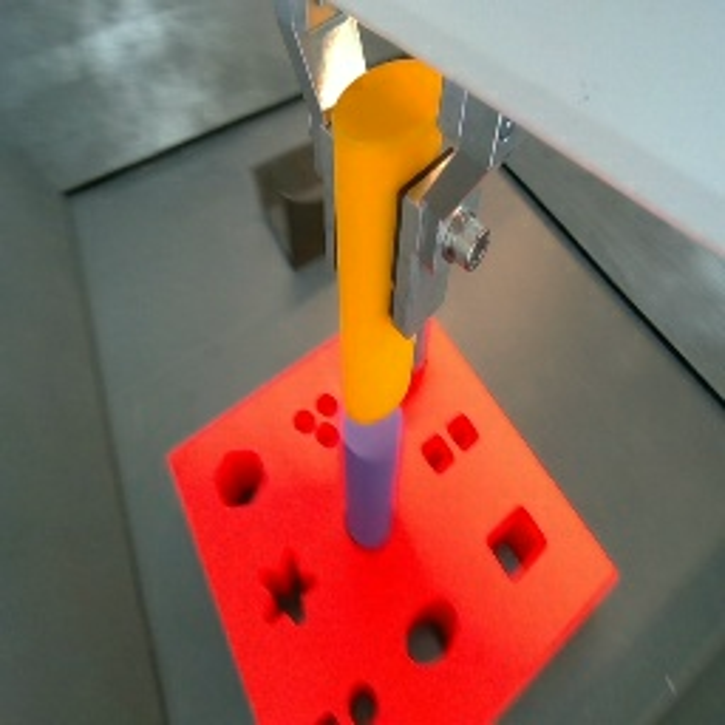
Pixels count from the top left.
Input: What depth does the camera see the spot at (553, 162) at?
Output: Close to 0.516 metres.
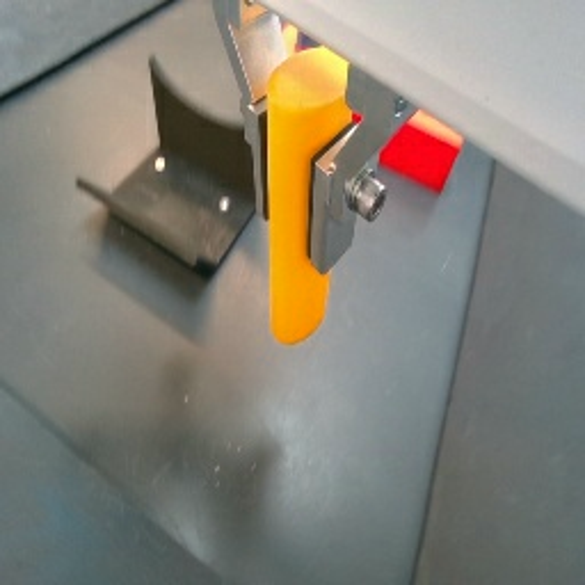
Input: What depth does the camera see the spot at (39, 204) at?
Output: Close to 0.325 metres.
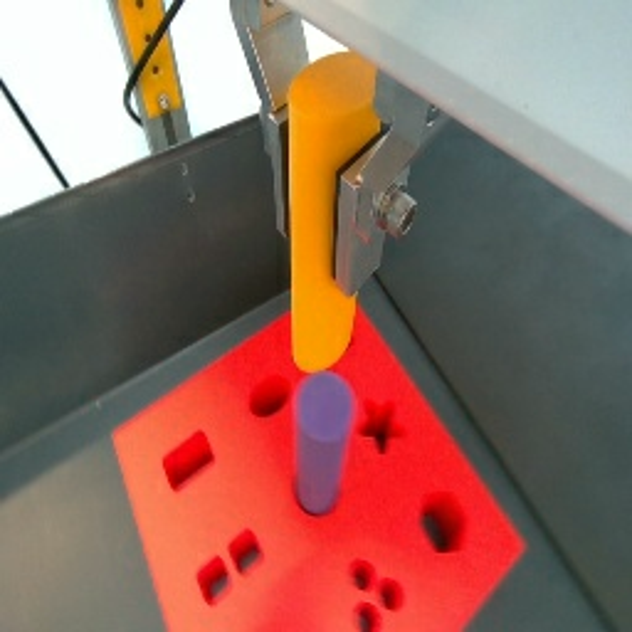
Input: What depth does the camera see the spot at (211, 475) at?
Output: Close to 0.296 metres.
